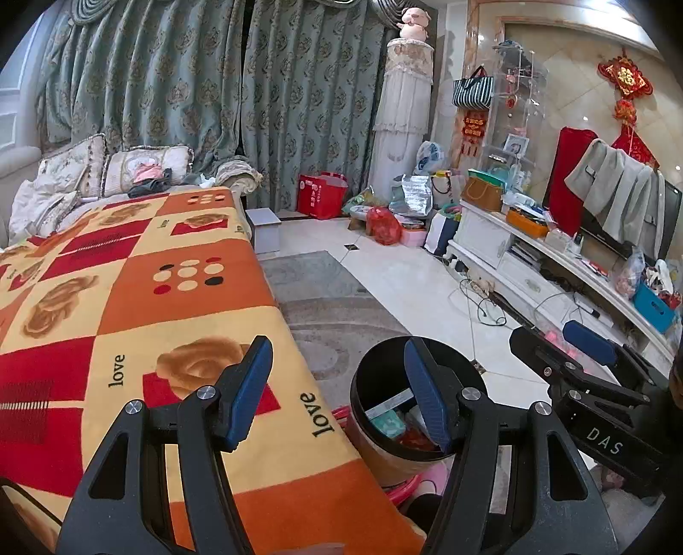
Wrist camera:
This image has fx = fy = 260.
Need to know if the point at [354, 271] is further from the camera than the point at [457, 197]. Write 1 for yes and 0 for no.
0
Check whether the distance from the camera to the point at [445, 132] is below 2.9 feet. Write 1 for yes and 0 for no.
0
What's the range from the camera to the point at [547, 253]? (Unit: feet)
3.5
